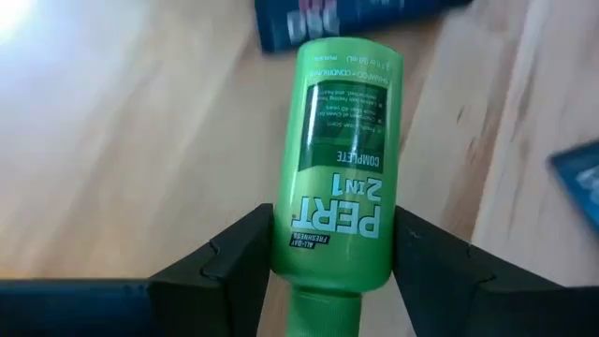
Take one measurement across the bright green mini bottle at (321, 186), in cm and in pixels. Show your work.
Real size ~ 3.7 cm
Edges: (280, 184), (395, 192)
Size in pixels = sqrt((395 - 280)**2 + (192 - 184)**2) = 115 px
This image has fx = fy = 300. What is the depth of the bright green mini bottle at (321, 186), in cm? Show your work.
Distance from the camera = focal length * real size / size in pixels = 300 * 3.7 / 115 = 9.7 cm
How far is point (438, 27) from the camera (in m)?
0.165
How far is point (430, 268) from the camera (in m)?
0.073
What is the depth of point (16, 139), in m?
0.121
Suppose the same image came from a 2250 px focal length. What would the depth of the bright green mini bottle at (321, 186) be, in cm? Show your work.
Distance from the camera = focal length * real size / size in pixels = 2250 * 3.7 / 115 = 72.4 cm
